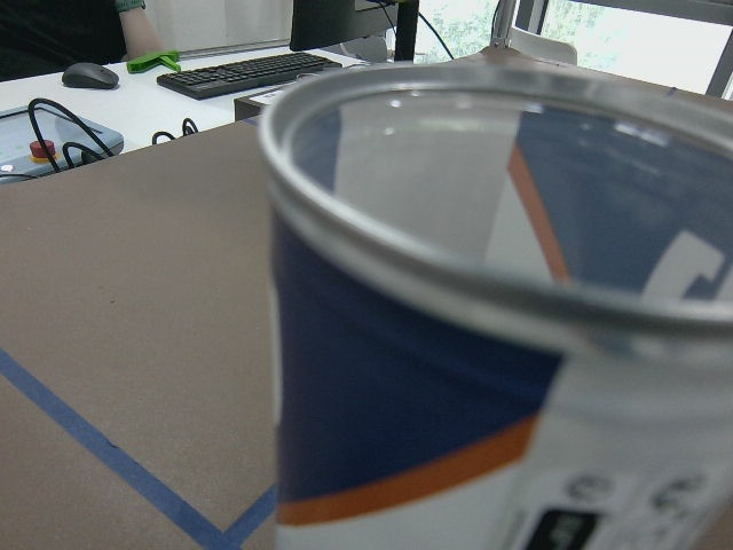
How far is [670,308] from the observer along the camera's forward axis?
0.299 feet

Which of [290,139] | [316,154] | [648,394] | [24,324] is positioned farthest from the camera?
[24,324]

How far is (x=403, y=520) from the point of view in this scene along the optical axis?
10.0cm

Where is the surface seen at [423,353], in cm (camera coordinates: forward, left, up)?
(9.3, -1.0, -1.3)

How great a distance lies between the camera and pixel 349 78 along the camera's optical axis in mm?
211

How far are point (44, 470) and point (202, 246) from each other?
0.695 feet

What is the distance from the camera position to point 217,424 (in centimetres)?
28.6

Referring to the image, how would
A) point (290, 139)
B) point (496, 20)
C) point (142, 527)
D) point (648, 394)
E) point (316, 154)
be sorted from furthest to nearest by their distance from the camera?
point (496, 20), point (142, 527), point (316, 154), point (290, 139), point (648, 394)

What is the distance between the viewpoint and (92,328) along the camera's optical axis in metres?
0.339

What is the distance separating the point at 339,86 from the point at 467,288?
0.470ft

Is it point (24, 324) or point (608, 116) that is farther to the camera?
point (24, 324)

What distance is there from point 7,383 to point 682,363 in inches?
12.99

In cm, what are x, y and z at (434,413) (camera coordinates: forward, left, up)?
(9.3, -1.2, -2.4)

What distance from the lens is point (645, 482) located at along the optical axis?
0.097m

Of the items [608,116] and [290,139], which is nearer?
[290,139]

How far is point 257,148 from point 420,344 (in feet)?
1.829

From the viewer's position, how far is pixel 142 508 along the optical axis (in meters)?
0.243

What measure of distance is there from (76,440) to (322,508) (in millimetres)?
180

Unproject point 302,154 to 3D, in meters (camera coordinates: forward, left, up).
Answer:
(0.195, 0.023, 0.045)

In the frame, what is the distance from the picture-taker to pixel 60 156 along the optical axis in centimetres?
70.9

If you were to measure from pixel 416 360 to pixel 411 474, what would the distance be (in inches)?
0.86

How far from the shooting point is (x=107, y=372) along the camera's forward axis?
31.0 cm

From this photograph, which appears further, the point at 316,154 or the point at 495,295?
the point at 316,154
